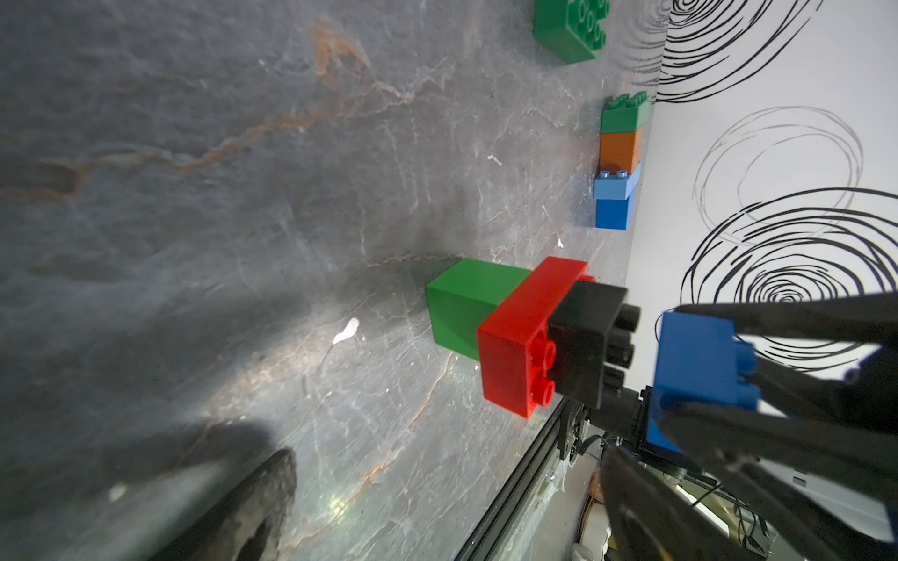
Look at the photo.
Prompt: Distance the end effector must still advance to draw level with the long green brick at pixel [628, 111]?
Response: Measured along the approach axis, the fingertips are short of the long green brick at pixel [628, 111] by 27.0 centimetres.

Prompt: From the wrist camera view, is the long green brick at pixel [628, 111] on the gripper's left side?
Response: Nope

